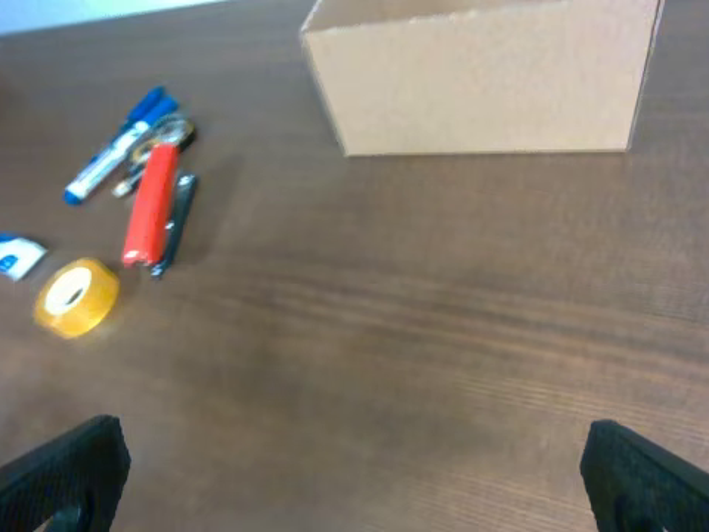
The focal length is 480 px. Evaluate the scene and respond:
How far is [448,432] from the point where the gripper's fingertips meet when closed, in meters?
0.154

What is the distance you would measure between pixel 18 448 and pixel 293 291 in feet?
0.660

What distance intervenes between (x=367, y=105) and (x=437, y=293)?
0.136 metres

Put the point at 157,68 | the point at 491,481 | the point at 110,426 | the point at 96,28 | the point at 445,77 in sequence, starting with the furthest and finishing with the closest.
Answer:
1. the point at 96,28
2. the point at 157,68
3. the point at 445,77
4. the point at 491,481
5. the point at 110,426

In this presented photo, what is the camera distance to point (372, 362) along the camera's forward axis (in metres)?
0.266

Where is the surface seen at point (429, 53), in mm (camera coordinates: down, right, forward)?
(-122, 43, 275)

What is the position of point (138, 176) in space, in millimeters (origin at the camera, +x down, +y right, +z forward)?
(-79, -191, 423)

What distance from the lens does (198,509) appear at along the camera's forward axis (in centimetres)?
24.9

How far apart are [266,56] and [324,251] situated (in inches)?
10.85

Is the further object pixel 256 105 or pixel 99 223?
pixel 256 105

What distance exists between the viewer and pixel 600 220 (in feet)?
0.900

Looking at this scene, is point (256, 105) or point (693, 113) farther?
point (256, 105)

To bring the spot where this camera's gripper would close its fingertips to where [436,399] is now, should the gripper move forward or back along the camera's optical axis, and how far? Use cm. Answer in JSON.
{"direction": "forward", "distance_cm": 15.0}

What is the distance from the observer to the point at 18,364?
346 millimetres

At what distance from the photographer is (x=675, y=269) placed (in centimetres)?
24.6

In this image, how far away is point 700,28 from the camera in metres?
0.337

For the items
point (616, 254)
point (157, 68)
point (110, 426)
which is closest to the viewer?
point (110, 426)

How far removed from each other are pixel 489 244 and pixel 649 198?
3.67 inches

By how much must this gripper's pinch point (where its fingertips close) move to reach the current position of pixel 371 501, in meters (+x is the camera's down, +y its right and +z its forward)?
(0.077, 0.008, 0.132)

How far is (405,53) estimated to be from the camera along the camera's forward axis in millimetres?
280

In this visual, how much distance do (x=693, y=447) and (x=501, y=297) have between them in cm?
10.8

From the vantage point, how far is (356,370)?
267 mm

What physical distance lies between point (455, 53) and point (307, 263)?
15.6 cm

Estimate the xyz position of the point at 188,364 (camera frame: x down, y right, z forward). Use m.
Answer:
(0.062, -0.104, 0.302)

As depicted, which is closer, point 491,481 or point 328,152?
point 491,481

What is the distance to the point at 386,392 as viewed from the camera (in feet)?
0.836

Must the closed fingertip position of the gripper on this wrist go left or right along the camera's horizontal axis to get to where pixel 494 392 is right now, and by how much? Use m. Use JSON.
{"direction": "right", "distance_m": 0.070}
